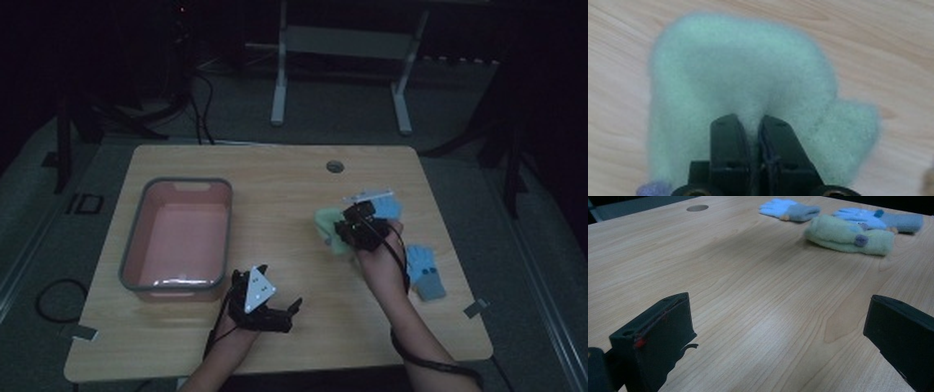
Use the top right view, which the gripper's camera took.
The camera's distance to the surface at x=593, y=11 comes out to 26.2 centimetres.
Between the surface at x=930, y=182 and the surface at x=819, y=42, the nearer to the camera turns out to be the surface at x=930, y=182.
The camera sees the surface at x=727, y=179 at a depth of 7.5 centimetres.
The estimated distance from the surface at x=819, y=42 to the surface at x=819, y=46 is 0.3 centimetres.
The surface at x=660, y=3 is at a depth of 27.3 centimetres.
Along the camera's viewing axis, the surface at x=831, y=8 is 29.0 centimetres out.
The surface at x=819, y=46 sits 26.9 centimetres from the camera.
